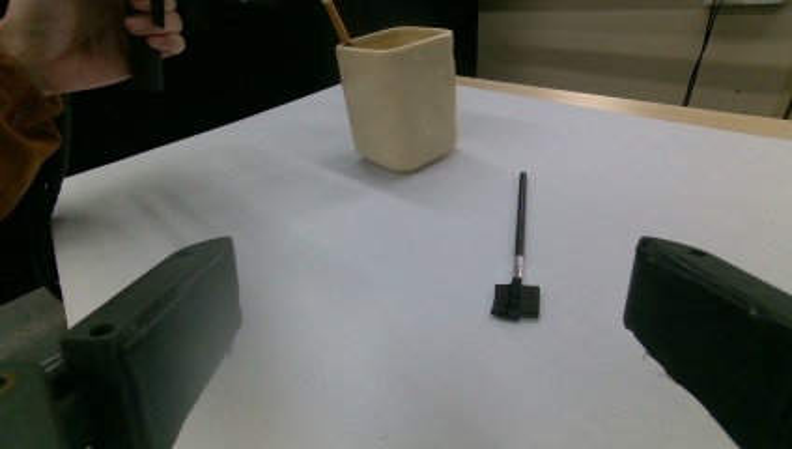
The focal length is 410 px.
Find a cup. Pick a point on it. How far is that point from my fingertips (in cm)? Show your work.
Where the fingertips would meet: at (427, 247), depth ≈ 11.2 cm
Cup: at (396, 70), depth ≈ 31.6 cm
Ahead = object depth − fingertip depth = 31.6 − 11.2 = 20.4 cm
Right of the fingertips ≈ -0.7 cm
Down from the fingertips ≈ -12.6 cm
Straight-line distance = √(ahead² + right² + down²) = √(20.4² + (-0.7)² + (-12.6)²) = 24.0 cm
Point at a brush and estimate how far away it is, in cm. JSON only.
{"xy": [516, 304], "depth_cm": 22.1}
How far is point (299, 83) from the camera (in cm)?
100.6
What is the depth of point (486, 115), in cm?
46.8
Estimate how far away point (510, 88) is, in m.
0.595
